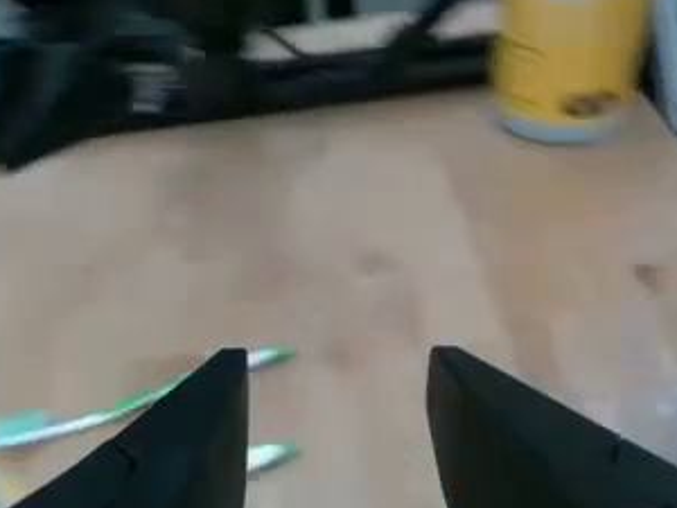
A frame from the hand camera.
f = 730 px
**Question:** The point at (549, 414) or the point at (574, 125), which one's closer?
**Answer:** The point at (549, 414), it seems.

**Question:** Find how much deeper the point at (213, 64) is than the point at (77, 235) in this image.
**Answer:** The point at (213, 64) is farther by 9.9 centimeters.

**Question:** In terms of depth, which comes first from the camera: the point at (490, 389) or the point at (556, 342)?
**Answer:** The closer one is the point at (490, 389).

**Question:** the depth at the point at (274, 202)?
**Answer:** Looks like 57.2 centimeters.

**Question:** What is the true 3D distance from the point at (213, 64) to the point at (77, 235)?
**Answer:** Around 20.8 centimeters.

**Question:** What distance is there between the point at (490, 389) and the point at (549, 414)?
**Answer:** They're about 0.9 centimeters apart.

